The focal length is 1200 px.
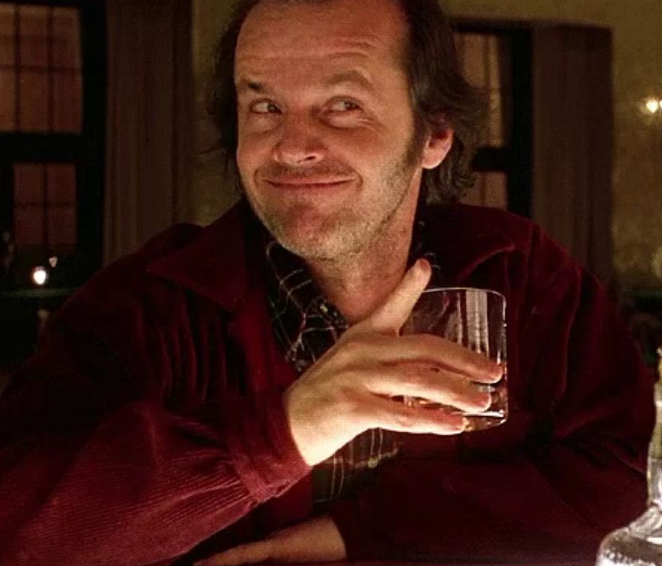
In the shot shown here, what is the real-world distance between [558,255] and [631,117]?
6.49m

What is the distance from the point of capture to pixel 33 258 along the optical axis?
22.1 ft

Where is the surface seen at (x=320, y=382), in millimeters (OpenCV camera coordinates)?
(-8, 82, 990)

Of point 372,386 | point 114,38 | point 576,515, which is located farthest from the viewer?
point 114,38

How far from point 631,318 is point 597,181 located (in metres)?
1.14

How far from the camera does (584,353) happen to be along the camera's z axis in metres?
1.55

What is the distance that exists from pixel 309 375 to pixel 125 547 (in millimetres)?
225

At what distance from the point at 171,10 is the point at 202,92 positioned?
1.59 ft

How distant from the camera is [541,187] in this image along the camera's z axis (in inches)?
301

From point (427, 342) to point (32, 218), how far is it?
20.0 feet

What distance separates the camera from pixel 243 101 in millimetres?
1455

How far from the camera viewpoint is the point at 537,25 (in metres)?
7.60

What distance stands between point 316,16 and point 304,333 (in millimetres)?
384

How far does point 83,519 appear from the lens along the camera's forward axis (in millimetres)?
1048

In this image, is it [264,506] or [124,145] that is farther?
[124,145]

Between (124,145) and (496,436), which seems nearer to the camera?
(496,436)

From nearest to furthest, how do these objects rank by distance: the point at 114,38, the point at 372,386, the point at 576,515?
the point at 372,386 → the point at 576,515 → the point at 114,38

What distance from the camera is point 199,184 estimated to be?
6793 millimetres

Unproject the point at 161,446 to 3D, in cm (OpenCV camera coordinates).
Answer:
(-15, 14, 104)

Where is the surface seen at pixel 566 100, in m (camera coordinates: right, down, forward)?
(1.51, -1.17, 7.76)

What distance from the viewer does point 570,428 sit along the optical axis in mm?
1447

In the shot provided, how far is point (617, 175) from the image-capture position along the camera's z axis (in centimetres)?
777

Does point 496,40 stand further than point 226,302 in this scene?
Yes
